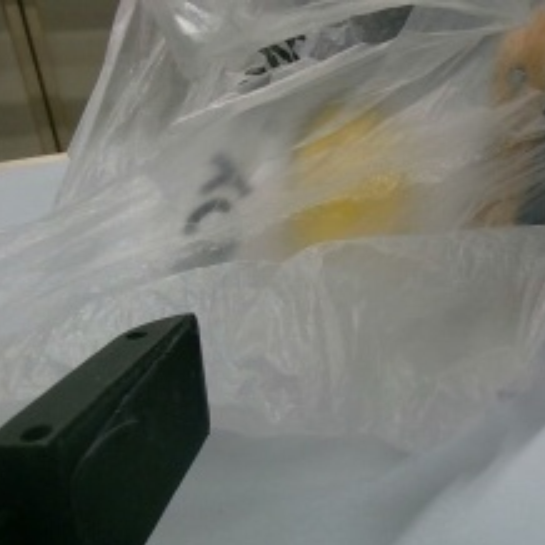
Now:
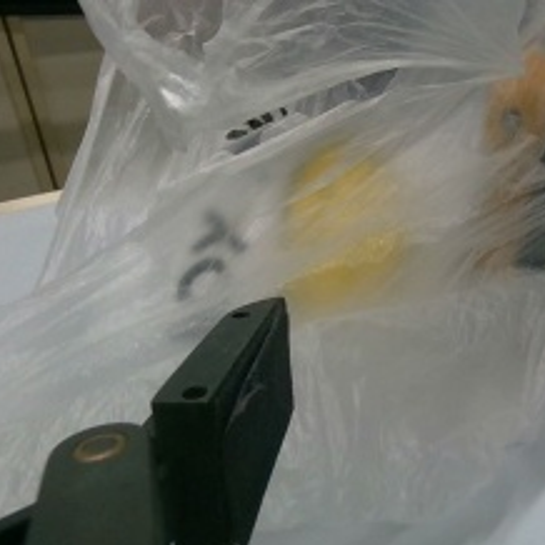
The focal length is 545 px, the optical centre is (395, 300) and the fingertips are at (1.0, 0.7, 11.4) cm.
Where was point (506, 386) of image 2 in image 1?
[502, 324]
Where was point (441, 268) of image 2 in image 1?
[443, 215]
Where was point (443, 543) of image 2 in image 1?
[434, 477]
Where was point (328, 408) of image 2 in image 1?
[328, 324]
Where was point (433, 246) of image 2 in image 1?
[436, 187]
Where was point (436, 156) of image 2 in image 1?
[441, 108]
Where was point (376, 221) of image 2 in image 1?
[381, 163]
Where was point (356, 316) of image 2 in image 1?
[359, 241]
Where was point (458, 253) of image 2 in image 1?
[461, 202]
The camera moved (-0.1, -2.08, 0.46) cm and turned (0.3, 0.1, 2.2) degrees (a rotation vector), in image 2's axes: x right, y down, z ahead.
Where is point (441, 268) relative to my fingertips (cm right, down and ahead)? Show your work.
In image 1: (443, 215)
Lens distortion: small
Without the rotation = (443, 215) rotated by (-0.3, -0.1, -2.2) degrees = (439, 216)
Shift in y = 216 − 268 = -52 px
Pixels from centre = 216 − 300 = -84 px
Depth = (focal length × move down − pixels from centre × move ahead) ÷ shift = (545 × (-2.08) − (-84) × 0.46) ÷ (-52) = (-1133.6 − (-38.64)) ÷ (-52) = -1094.96 ÷ (-52) = 21.1 cm
Right of the camera = (x − centre x) × depth ÷ focal length = (441 − 395) × 21.1 ÷ 545 = 1.8 cm
Down from the camera = (y − centre y) × depth ÷ focal length = (268 − 300) × 21.1 ÷ 545 = -1.2 cm
From the fingertips = (right, down, depth) − fingertips = (1.8, -1.2, 21.1) − (1.0, 0.7, 11.4) = (0.8, -1.9, 9.7) cm
Between the fingers? no
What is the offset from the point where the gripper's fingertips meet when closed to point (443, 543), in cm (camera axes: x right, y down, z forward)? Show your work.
In image 1: (434, 477)
Lens distortion: small
Without the rotation = (434, 477) rotated by (-0.3, -0.1, -2.2) degrees = (440, 479)
Shift in y = 479 − 543 = -64 px
Pixels from centre = 479 − 300 = 179 px
Depth = (focal length × move down − pixels from centre × move ahead) ÷ shift = (545 × (-2.08) − 179 × 0.46) ÷ (-64) = (-1133.6 − 82.34) ÷ (-64) = -1215.94 ÷ (-64) = 19.0 cm
Right of the camera = (x − centre x) × depth ÷ focal length = (443 − 395) × 19.0 ÷ 545 = 1.7 cm
Down from the camera = (y − centre y) × depth ÷ focal length = (543 − 300) × 19.0 ÷ 545 = 8.5 cm
From the fingertips = (right, down, depth) − fingertips = (1.7, 8.5, 19.0) − (1.0, 0.7, 11.4) = (0.7, 7.8, 7.6) cm
Between the fingers? no
